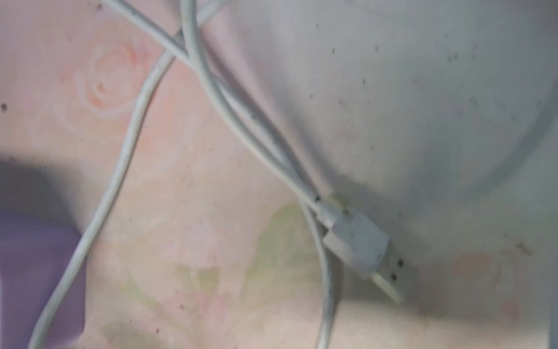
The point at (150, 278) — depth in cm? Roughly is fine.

Roughly 14cm.

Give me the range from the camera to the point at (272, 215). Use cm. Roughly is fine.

It's about 12cm away.

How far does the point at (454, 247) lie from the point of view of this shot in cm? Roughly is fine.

Roughly 10cm.

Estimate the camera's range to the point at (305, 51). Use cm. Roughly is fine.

I'd estimate 11cm.

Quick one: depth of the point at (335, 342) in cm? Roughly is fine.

Its depth is about 12cm.

